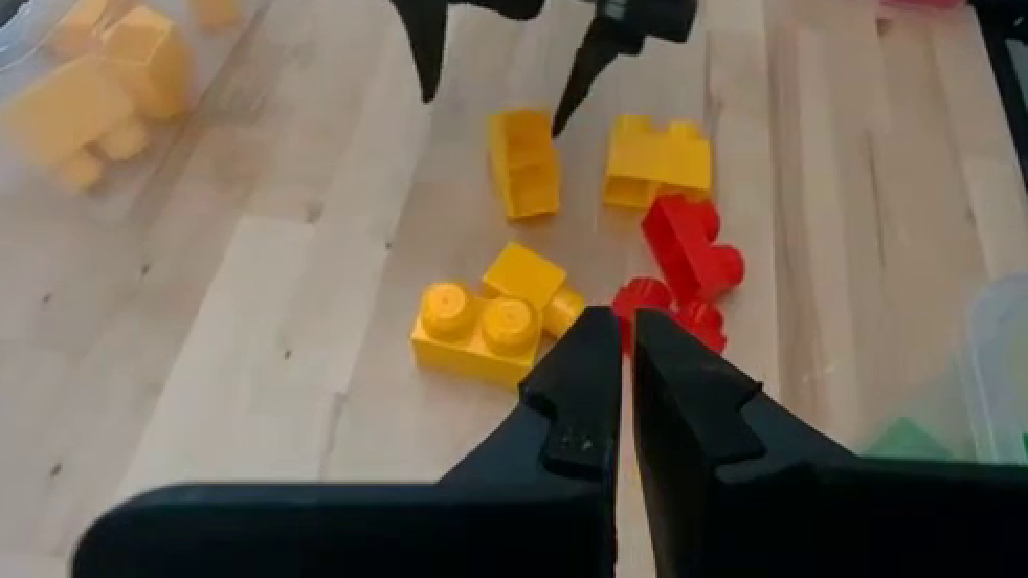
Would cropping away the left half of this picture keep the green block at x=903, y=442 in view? yes
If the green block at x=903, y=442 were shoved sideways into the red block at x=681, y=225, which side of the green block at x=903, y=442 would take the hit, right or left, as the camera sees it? left
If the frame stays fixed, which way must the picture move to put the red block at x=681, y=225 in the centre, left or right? left
